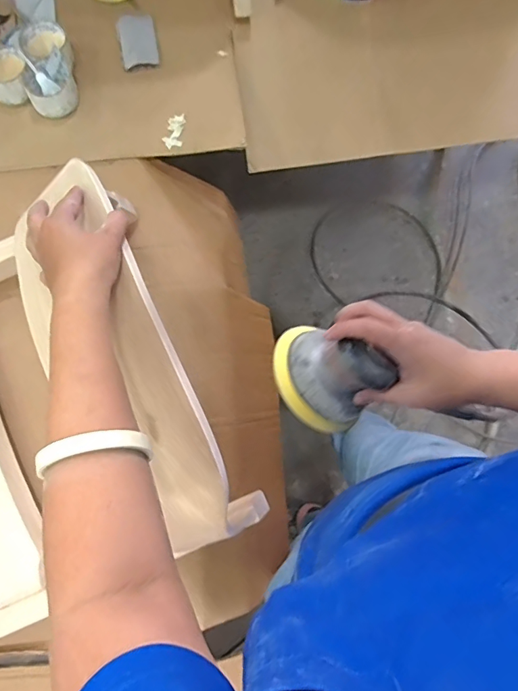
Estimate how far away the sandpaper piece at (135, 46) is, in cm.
82.1
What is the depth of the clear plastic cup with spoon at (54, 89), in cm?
77.7
